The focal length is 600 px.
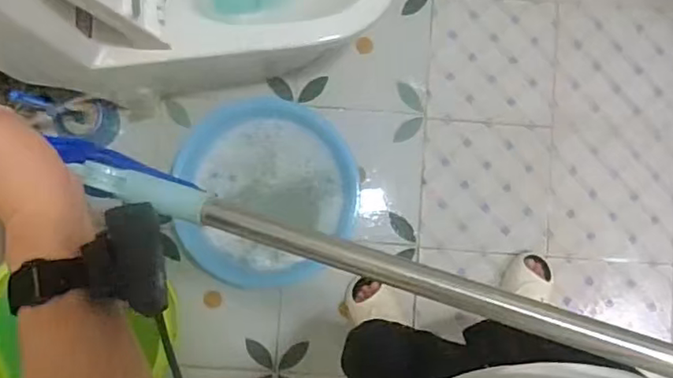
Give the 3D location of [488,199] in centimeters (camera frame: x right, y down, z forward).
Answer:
(34.6, 2.4, 136.2)

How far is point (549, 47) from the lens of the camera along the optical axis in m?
1.39

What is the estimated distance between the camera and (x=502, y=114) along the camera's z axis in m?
1.37

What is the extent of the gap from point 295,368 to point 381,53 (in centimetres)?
73.9

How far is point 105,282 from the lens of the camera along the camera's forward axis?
1.221 feet

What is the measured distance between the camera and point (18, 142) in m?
0.39

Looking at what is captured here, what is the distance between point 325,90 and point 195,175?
36.5 centimetres

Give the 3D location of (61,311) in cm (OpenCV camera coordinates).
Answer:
(-16.2, 7.2, 35.5)

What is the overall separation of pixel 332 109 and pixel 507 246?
0.51 m

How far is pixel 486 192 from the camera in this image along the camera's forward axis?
136.3 centimetres

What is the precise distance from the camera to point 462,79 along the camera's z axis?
136.2 centimetres

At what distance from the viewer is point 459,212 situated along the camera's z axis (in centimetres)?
136.9

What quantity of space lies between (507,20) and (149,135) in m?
0.86

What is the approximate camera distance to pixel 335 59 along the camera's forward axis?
1374mm

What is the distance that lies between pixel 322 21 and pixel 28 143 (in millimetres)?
726

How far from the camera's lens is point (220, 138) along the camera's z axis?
4.090 ft

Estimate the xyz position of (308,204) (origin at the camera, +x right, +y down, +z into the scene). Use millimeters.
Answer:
(-60, 33, 1292)

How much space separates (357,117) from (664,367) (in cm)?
105.6
